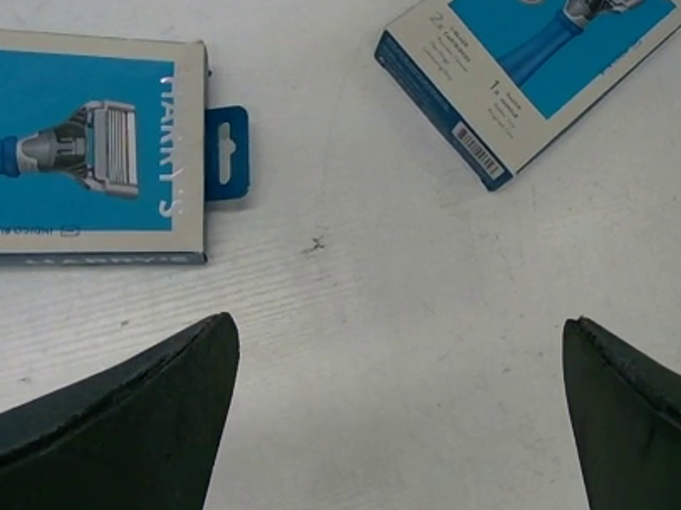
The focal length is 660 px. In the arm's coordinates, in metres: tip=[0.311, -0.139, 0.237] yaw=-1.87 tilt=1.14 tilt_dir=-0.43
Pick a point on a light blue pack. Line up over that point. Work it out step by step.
Light blue pack: pixel (46, 148)
Going straight down, the gripper lands at: (307, 375)
Offset right in the picture ≈ -0.133 m
Offset up in the picture ≈ 0.101 m
Picture right, in the arm's axes = (cos(yaw), sin(yaw)) = (cos(-1.87), sin(-1.87)) = (-0.295, -0.956)
Picture up, in the arm's axes = (-sin(yaw), cos(yaw)) = (0.956, -0.295)
Move = offset right × picture right + offset up × picture up = -0.133 × (-0.295, -0.956) + 0.101 × (0.956, -0.295) = (0.136, 0.097) m
Target = tip + move = (0.311, -0.139) + (0.136, 0.097) = (0.447, -0.042) m
Length of the move = √(0.136² + 0.097²) = 0.167 m
Already lined up (within 0.02 m)? 0.167 ≥ 0.02, so no
